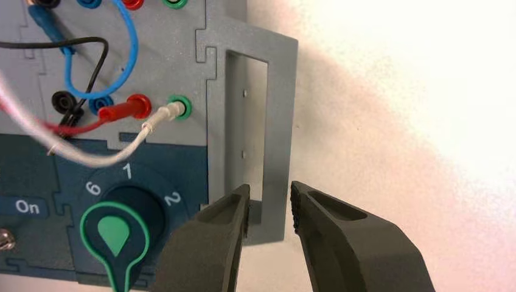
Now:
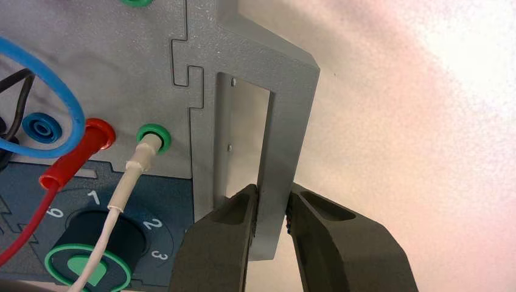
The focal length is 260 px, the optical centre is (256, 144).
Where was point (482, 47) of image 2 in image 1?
[466, 107]
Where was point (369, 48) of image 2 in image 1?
[374, 108]
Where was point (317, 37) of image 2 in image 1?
[333, 100]
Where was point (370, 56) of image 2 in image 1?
[376, 114]
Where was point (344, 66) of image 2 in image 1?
[356, 122]
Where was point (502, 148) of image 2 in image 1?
[515, 197]
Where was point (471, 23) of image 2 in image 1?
[452, 89]
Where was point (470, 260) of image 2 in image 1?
out of view
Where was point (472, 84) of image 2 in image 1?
[467, 136]
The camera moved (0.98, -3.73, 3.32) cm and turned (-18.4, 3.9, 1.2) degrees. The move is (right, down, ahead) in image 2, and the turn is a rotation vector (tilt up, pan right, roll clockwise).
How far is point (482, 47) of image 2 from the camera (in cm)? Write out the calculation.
Match in image 1: (466, 107)
Lens distortion: small
With the camera's turn undone = (466, 107) rotated by (18.4, -3.9, -1.2) degrees = (456, 14)
Disparity in y = 14 − 47 = -33 px
Pixels from centre = 14 − 144 = -130 px
Depth = (focal length × move down − pixels from centre × move ahead) / disparity = (260 × (-3.73) − (-130) × 3.32) / (-33) = (-969.8 − (-431.6)) / (-33) = -538.2 / (-33) = 16.3 cm
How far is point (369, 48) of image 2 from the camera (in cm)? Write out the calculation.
Match in image 1: (374, 108)
Lens distortion: small
With the camera's turn undone = (374, 108) rotated by (18.4, -3.9, -1.2) degrees = (362, 16)
Disparity in y = 16 − 48 = -32 px
Pixels from centre = 16 − 144 = -128 px
Depth = (focal length × move down − pixels from centre × move ahead) / disparity = (260 × (-3.73) − (-128) × 3.32) / (-32) = (-969.8 − (-424.96)) / (-32) = -544.84 / (-32) = 17.0 cm
